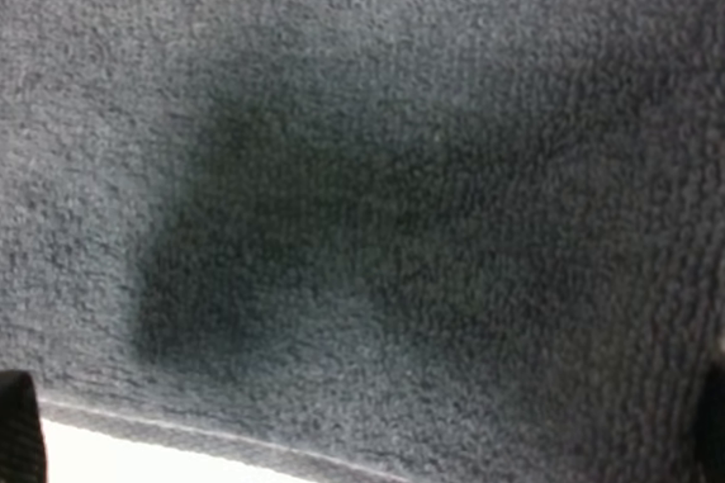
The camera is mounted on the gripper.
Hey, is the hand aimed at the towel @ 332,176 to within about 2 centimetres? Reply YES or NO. NO
